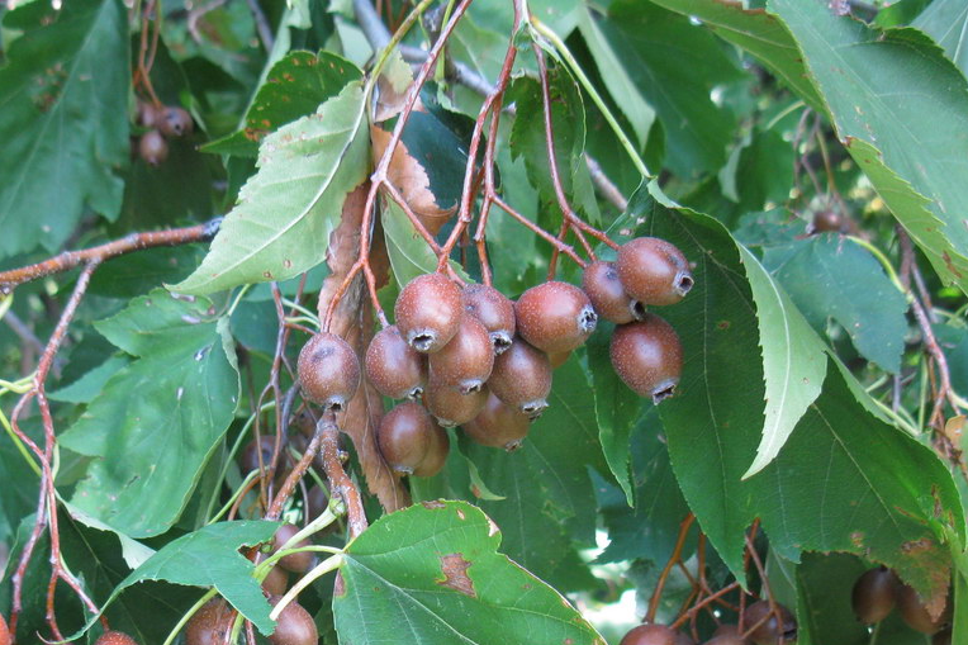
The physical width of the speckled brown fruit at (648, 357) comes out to 1.2 centimetres.
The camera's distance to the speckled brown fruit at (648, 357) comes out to 26.9 centimetres.
